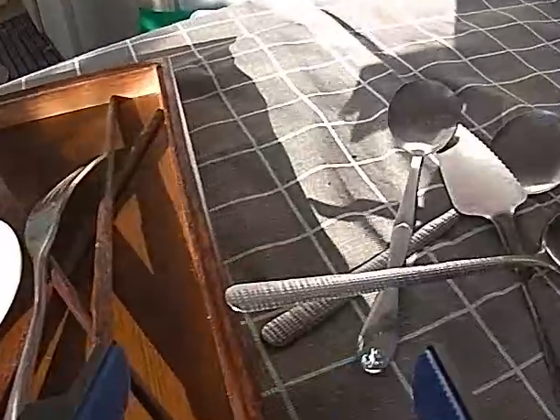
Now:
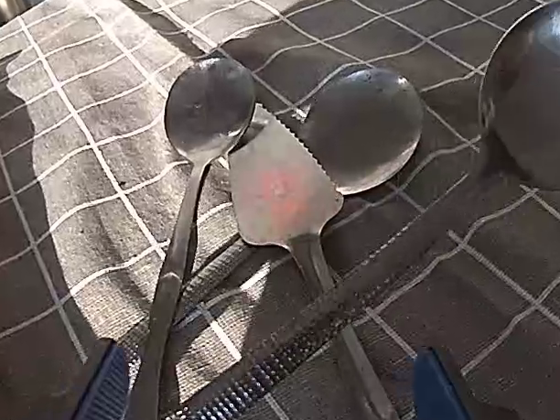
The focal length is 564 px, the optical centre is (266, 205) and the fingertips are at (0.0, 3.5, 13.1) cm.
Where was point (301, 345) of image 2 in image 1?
[500, 285]
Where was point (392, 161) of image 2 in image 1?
[556, 177]
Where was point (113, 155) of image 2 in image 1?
[343, 134]
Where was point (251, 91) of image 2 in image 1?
[457, 109]
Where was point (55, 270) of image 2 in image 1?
[304, 208]
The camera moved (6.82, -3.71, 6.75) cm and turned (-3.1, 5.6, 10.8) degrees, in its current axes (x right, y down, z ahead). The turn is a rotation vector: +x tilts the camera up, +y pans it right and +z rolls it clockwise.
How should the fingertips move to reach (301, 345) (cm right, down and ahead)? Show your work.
Match in image 1: (500, 285)
Lens distortion: too large to triangulate
Depth by eye: about 13.5 cm
Right of the camera = (x - centre x) * depth / focal length = (301 - 266) * 13.5 / 564 = 0.8 cm
Down from the camera = (y - centre y) * depth / focal length = (345 - 205) * 13.5 / 564 = 3.4 cm
Offset = (right, down, depth) - fingertips = (0.8, 3.4, 13.5) - (0.0, 3.5, 13.1) = (0.8, -0.1, 0.4) cm
Between the fingers? yes
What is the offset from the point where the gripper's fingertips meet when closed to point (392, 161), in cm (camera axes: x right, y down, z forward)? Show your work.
Match in image 1: (556, 177)
Lens distortion: too large to triangulate
Depth by eye: about 19.9 cm
Right of the camera = (x - centre x) * depth / focal length = (392 - 266) * 19.9 / 564 = 4.4 cm
Down from the camera = (y - centre y) * depth / focal length = (161 - 205) * 19.9 / 564 = -1.6 cm
Offset = (right, down, depth) - fingertips = (4.4, -1.6, 19.9) - (0.0, 3.5, 13.1) = (4.4, -5.1, 6.8) cm
Between the fingers? no
